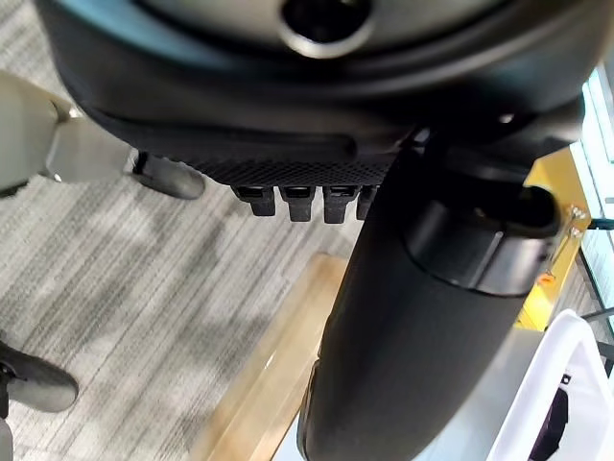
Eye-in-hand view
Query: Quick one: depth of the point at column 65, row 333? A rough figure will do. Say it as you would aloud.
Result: Forty-eight centimetres
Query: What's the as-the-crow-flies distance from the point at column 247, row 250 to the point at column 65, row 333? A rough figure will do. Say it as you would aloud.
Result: Thirty-two centimetres
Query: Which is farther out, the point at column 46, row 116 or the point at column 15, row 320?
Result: The point at column 15, row 320
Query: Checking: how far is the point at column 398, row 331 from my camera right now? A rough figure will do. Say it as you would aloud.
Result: Seven centimetres
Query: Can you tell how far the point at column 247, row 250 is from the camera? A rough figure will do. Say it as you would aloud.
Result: Sixty centimetres
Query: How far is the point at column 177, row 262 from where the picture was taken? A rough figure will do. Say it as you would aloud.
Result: Fifty-four centimetres
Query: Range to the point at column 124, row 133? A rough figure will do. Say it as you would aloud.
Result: Six centimetres
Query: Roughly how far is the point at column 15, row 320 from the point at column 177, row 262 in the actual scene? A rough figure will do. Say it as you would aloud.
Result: Twenty-four centimetres
